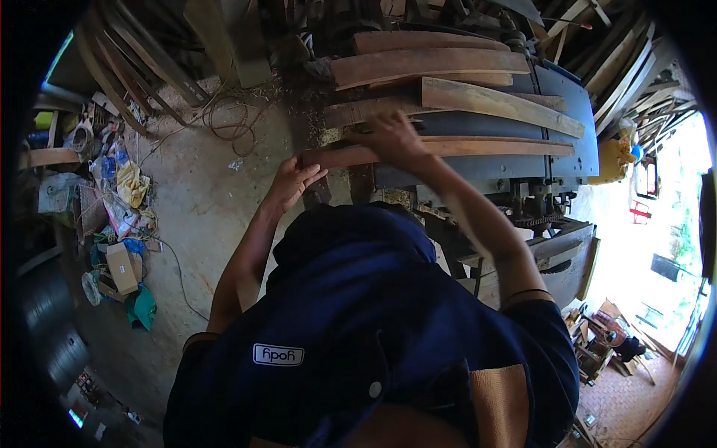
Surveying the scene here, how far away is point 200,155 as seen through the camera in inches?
41.74

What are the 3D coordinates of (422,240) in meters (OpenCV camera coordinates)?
(0.104, 0.026, 0.410)

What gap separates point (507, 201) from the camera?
654 mm

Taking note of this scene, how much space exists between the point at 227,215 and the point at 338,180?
68.5 centimetres

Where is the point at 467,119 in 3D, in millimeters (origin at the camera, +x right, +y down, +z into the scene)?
(249, -261, 478)

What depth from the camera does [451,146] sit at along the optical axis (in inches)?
18.29

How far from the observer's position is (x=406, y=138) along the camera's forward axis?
361mm

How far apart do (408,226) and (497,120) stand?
394 mm

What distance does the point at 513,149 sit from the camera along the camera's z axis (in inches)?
19.24

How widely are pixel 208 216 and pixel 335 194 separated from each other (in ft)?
2.60

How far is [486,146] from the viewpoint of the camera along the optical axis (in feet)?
1.56

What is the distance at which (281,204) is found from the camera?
1.292 feet

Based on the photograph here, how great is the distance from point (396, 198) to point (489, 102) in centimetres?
85.5

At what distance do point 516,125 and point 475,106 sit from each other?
0.592 ft

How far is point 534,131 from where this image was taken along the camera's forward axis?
0.51m

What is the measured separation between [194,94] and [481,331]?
1682mm

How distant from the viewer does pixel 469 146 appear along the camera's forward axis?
47.2cm

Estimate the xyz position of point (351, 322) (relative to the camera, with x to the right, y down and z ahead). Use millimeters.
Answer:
(-10, 73, 164)

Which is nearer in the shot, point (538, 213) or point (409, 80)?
point (409, 80)

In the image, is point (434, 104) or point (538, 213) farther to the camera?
point (538, 213)
